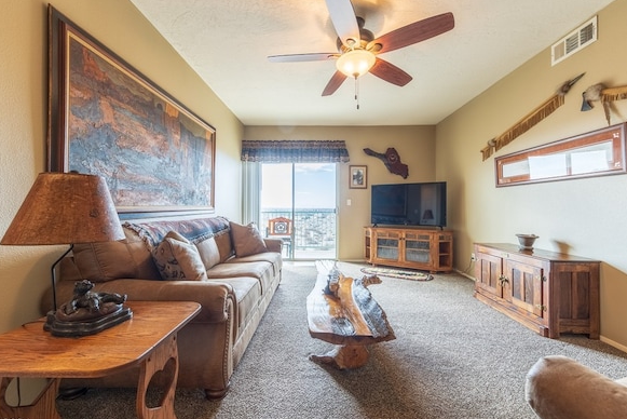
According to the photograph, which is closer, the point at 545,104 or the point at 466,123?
the point at 545,104

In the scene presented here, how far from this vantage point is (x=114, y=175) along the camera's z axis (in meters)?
1.85

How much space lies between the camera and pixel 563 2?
1.95 meters

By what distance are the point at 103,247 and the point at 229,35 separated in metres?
1.99

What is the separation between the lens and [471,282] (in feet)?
11.9

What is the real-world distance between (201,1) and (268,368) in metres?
2.61

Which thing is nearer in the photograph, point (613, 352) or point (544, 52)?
point (613, 352)

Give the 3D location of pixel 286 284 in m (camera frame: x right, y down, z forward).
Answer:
(-0.35, 0.99, 3.51)

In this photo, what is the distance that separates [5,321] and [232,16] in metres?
2.34

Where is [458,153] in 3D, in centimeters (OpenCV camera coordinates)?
(230, -89, 418)

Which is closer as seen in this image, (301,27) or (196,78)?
(301,27)

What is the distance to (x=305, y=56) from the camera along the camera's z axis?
2099 millimetres

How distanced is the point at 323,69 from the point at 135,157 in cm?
206

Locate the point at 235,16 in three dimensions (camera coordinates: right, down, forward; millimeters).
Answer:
(-613, -1527, 2088)

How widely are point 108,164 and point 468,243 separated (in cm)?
433

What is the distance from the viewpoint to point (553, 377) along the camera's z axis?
658 millimetres

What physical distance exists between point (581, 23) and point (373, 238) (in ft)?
10.9

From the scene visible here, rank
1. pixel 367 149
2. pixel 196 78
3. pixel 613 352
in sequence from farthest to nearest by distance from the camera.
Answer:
pixel 367 149 > pixel 196 78 > pixel 613 352

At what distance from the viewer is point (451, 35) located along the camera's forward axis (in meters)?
2.31

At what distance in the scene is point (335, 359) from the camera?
67.4 inches

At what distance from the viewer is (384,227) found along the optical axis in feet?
14.9

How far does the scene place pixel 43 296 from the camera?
1.39m

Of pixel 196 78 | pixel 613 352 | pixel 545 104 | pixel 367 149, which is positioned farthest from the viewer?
pixel 367 149
